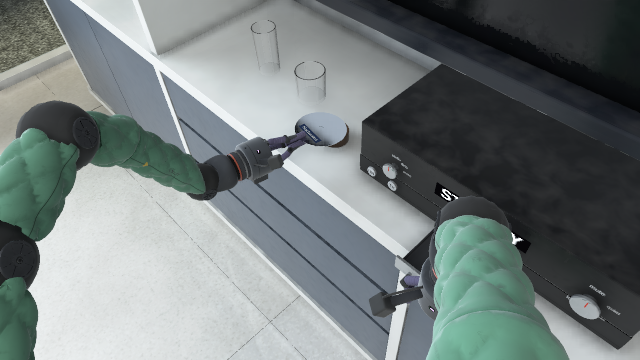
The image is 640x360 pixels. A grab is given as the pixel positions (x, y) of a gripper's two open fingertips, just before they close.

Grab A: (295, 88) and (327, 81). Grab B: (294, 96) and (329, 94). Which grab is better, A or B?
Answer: A

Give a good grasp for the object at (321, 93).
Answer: [[295, 88], [328, 84]]

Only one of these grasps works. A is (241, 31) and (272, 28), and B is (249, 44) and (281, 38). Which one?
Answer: B

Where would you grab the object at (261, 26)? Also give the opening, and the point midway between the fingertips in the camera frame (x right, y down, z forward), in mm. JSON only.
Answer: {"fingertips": [[249, 39], [280, 35]], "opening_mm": 87, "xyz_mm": [-152, -392, 1296]}

